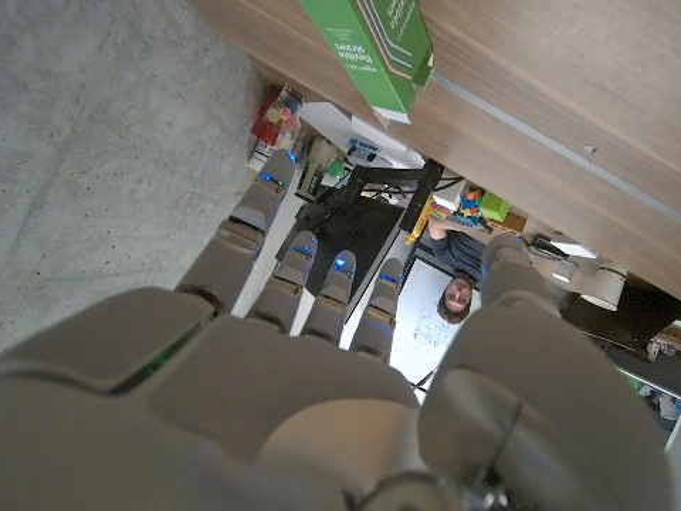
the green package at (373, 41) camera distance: 28.5cm
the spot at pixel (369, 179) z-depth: 85.5cm
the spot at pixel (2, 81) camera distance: 40.2cm
